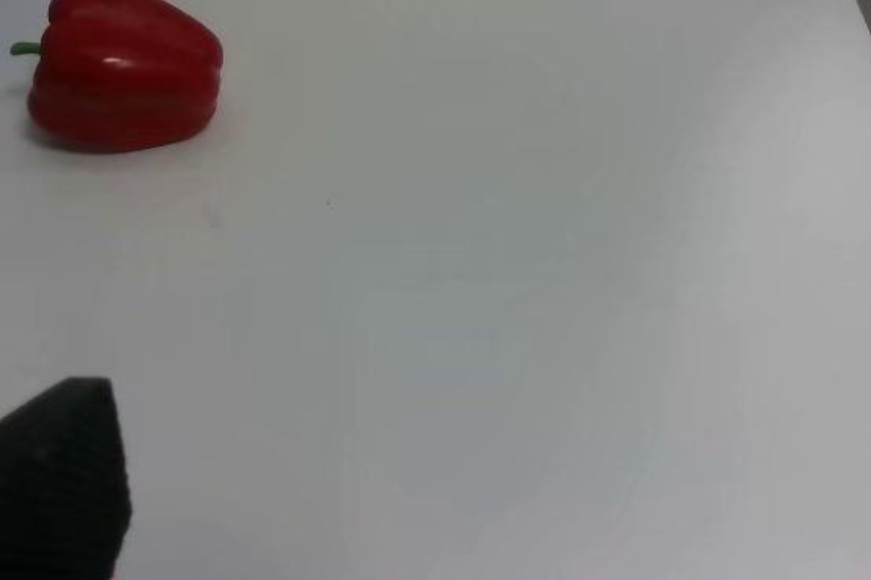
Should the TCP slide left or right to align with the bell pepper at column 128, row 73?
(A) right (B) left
(B)
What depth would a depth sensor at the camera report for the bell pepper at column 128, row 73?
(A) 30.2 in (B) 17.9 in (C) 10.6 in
(B)
